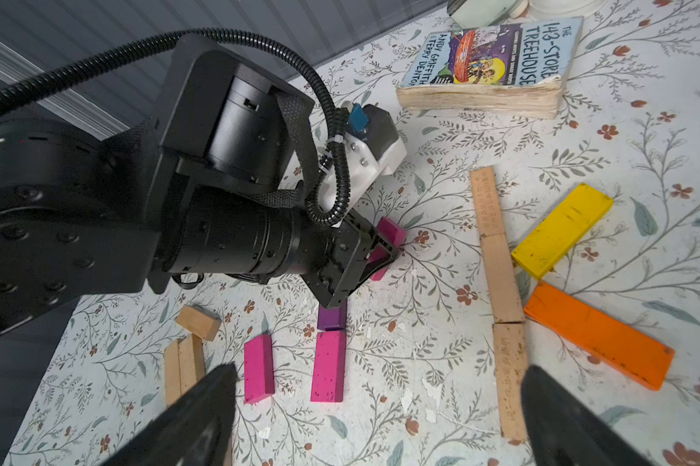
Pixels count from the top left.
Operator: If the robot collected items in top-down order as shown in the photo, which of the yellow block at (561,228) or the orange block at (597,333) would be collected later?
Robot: the orange block
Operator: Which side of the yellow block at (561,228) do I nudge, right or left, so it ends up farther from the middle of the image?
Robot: left
